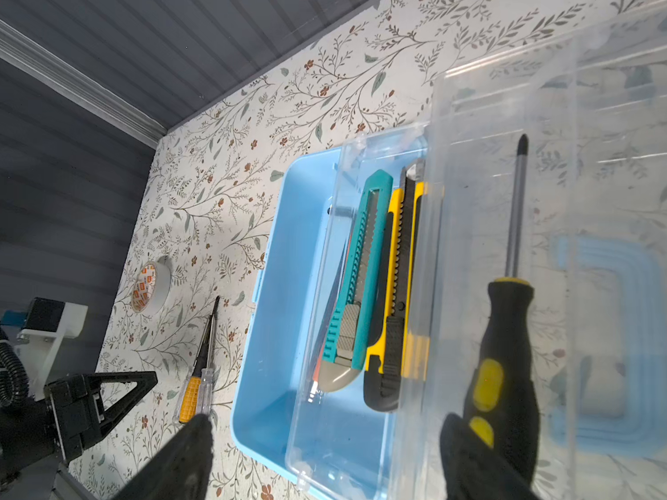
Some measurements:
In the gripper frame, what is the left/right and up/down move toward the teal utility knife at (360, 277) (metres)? right: 0.028, down: 0.023
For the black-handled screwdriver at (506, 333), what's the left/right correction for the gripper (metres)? right: 0.076
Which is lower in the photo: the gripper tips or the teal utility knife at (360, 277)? the gripper tips
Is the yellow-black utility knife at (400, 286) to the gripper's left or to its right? right
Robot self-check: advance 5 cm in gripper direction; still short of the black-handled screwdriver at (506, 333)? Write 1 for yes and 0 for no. 0
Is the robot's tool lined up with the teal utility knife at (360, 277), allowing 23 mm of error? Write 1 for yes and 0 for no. 0
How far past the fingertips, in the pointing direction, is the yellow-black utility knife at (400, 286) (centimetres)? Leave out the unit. 10.8
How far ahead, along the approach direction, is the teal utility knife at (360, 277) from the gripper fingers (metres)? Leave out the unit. 0.131
